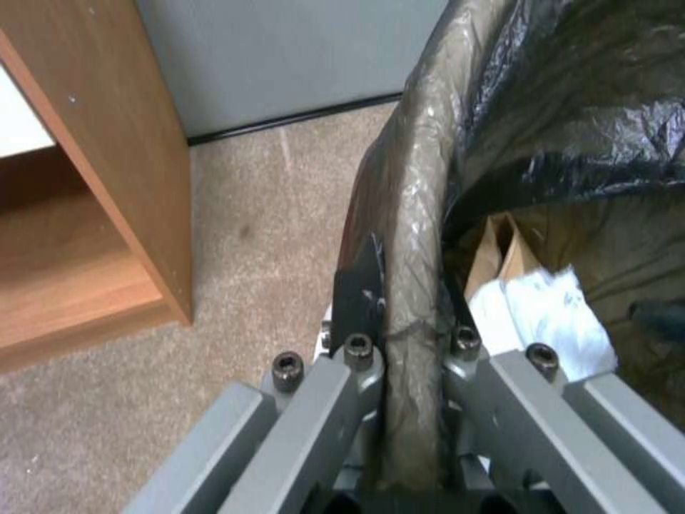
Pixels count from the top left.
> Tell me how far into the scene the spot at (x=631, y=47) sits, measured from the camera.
It's about 167 millimetres away.
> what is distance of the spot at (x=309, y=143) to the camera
I'd estimate 708 millimetres.
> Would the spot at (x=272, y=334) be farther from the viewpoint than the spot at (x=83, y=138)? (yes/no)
Yes
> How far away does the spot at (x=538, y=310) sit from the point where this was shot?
The camera is 254 millimetres from the spot at (x=538, y=310).
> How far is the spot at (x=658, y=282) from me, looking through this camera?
About 230 millimetres from the camera.
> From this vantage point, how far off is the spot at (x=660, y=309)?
Approximately 232 millimetres.
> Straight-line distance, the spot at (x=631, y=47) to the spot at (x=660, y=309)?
Just about 140 millimetres.
